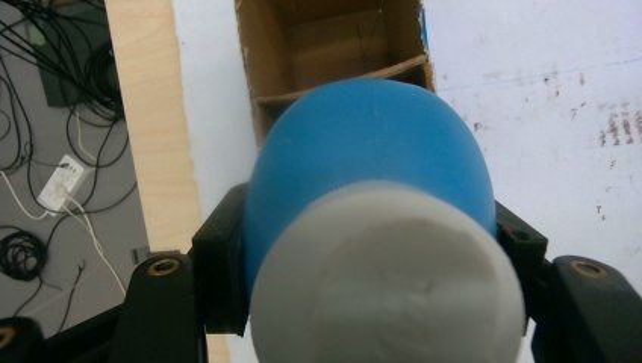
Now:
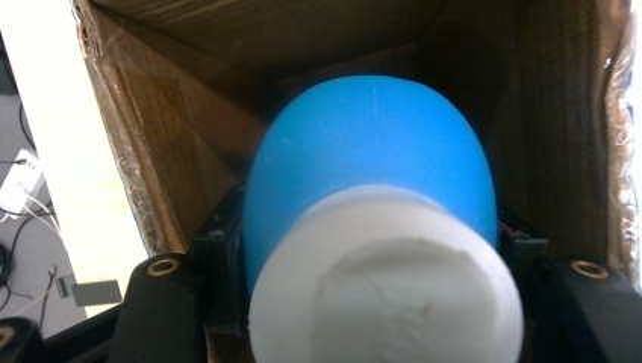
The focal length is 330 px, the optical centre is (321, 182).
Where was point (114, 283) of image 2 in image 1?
hidden
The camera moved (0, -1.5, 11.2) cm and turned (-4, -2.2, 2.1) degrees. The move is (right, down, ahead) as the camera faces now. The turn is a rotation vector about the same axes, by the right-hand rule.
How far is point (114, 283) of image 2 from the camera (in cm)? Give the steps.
Match in image 1: hidden, so can't triangulate
Depth ≈ 29.0 cm
